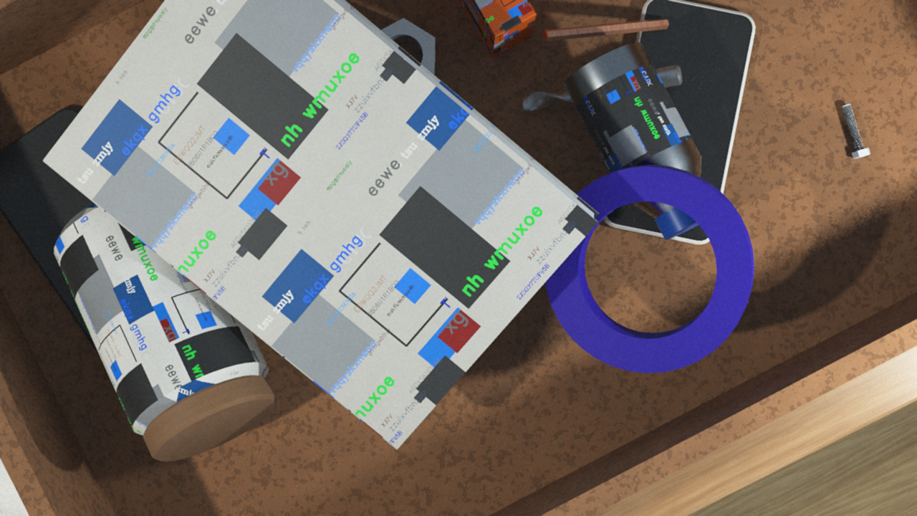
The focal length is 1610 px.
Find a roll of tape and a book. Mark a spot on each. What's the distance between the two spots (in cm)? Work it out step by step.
Roll of tape: at (686, 337), depth ≈ 88.4 cm
Book: at (323, 195), depth ≈ 86.1 cm
Difference across the image ≈ 21.2 cm
Depth difference = 88.4 - 86.1 = 2.3 cm
Straight-line distance = √(difference across the image² + depth difference²) = √(21.2² + 2.3²) = 21.3 cm
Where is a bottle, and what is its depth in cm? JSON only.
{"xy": [635, 123], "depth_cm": 90.7}
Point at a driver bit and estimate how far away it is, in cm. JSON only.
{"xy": [605, 29], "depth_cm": 95.6}
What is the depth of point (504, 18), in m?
0.91
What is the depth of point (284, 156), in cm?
85.8
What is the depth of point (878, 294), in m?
0.98
